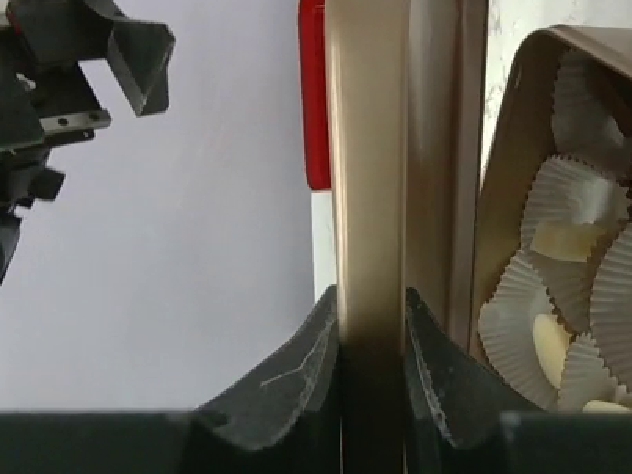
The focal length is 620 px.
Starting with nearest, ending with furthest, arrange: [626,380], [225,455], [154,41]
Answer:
[225,455] < [626,380] < [154,41]

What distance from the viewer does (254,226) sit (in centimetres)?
89.2

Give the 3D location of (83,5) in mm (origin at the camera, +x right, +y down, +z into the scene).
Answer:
(-146, -147, 398)

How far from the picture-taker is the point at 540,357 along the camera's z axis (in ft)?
1.031

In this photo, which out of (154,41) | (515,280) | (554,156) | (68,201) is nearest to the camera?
(554,156)

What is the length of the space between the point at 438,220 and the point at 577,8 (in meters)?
0.192

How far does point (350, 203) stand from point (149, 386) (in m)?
0.858

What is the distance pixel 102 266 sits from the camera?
84.5cm

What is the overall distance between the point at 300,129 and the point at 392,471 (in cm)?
80.9

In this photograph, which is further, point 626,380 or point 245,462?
point 626,380

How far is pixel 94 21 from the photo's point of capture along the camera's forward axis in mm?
396

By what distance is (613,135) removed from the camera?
0.257m

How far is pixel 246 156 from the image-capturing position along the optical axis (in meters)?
0.873

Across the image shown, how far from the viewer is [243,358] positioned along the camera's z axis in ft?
3.015

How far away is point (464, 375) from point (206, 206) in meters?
0.802

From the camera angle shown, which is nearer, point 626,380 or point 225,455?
point 225,455

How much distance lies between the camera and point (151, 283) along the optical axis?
866mm

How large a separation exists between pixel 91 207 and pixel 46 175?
0.368 metres

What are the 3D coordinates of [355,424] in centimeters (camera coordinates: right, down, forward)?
(0.7, 3.0, 10.1)

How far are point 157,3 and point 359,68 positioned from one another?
0.810 m

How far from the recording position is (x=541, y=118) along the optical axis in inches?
10.69

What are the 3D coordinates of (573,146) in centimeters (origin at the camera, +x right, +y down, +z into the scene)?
(12.0, -4.2, 27.3)

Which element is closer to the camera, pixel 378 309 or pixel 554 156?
pixel 378 309
